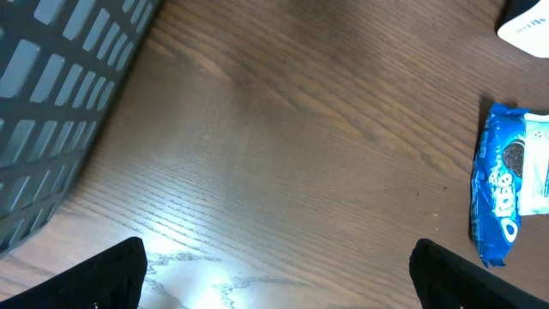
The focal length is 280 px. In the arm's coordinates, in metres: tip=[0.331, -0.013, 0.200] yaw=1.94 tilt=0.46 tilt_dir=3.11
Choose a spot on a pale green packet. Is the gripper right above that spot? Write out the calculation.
Pale green packet: at (534, 193)
Where the gripper would land: (238, 180)
Offset right in the picture: about 0.364 m
Offset up in the picture: about -0.020 m
Picture right, in the arm's axes = (cos(yaw), sin(yaw)) = (cos(1.94), sin(1.94)) = (-0.361, 0.933)
Picture up, in the arm's axes = (-sin(yaw), cos(yaw)) = (-0.933, -0.361)
Move = offset right * picture right + offset up * picture up = 0.364 * (-0.361, 0.933) + (-0.020) * (-0.933, -0.361) = (-0.113, 0.347) m
New position = tip + move = (0.331, -0.013) + (-0.113, 0.347) = (0.218, 0.334) m
Length of the move = sqrt((-0.113)^2 + 0.347^2) = 0.365 m
Lined up (within 0.02 m)? 0.365 >= 0.02, so no
